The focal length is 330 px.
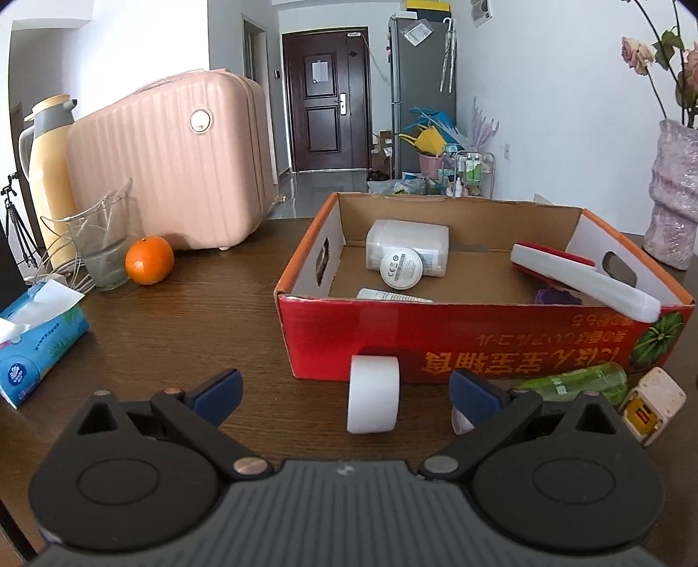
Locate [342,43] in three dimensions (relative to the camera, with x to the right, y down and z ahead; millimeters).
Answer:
(-63, -3347, 3501)

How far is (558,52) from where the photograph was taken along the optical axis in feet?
2.69

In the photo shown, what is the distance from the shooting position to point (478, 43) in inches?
63.60

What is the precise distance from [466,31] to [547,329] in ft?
8.78

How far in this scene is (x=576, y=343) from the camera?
17.7cm

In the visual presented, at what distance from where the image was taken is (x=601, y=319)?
16.4 cm

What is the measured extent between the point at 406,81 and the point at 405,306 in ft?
9.51

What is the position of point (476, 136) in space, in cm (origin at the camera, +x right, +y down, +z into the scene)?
(91.7, -109.2, 200.4)

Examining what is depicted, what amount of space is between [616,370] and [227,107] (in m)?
0.44

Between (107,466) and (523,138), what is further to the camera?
(523,138)

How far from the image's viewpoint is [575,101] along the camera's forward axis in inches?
32.48

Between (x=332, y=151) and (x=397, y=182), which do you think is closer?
(x=397, y=182)

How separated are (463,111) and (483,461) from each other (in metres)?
2.80

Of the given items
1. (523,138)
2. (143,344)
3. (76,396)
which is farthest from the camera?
(523,138)

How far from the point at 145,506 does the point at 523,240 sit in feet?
1.43

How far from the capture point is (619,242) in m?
0.26

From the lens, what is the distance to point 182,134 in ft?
1.05

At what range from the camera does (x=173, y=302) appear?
1.040 feet

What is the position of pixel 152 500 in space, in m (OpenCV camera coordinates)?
(-0.035, 0.038, 0.042)

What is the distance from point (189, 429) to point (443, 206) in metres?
0.36

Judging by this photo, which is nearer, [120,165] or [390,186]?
[120,165]

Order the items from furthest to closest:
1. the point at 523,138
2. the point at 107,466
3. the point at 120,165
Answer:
the point at 523,138
the point at 120,165
the point at 107,466

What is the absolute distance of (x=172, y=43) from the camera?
5.881 ft
